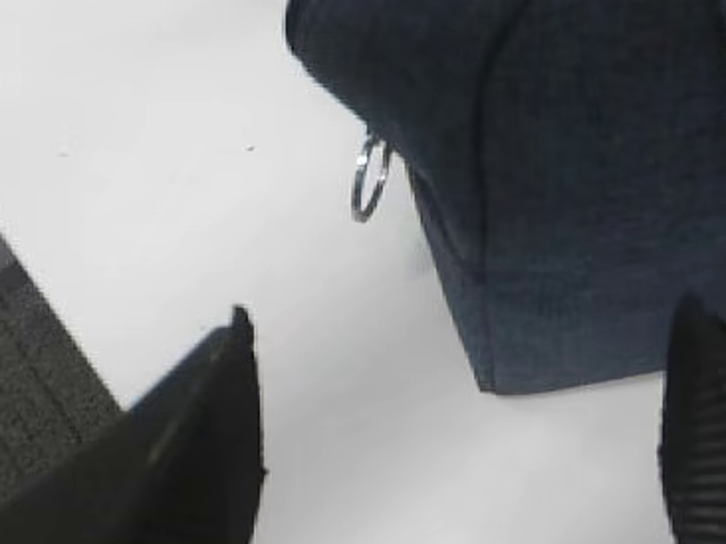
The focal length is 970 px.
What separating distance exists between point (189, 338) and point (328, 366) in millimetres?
46

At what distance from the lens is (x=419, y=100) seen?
7.10 inches

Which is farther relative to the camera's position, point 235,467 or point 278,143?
point 278,143

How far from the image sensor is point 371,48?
0.182 metres

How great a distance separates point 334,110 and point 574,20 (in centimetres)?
20.5

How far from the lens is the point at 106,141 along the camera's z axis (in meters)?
0.364

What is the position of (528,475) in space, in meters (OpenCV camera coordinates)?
(0.049, 0.060, 0.293)

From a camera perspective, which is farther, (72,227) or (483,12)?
(72,227)

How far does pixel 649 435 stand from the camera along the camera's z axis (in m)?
0.292

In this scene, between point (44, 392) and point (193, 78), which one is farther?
point (44, 392)

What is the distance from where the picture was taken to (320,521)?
0.961 ft

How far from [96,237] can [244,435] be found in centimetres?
24.4

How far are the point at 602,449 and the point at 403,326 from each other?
0.073m

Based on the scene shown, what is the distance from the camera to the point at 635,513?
28.3cm

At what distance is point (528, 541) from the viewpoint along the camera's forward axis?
11.19 inches

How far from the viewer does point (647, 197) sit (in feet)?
0.641

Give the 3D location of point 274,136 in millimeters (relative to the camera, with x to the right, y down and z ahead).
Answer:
(-32, -49, 356)

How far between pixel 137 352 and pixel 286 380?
0.049 metres

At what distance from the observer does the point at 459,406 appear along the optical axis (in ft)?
1.002

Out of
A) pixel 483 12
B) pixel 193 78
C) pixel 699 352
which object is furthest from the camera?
pixel 193 78

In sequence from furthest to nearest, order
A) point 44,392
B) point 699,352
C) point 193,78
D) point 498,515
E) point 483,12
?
point 44,392 → point 193,78 → point 498,515 → point 483,12 → point 699,352

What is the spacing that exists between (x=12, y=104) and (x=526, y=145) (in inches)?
10.22

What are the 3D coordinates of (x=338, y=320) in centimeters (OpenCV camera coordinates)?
(-0.8, 1.6, 32.0)
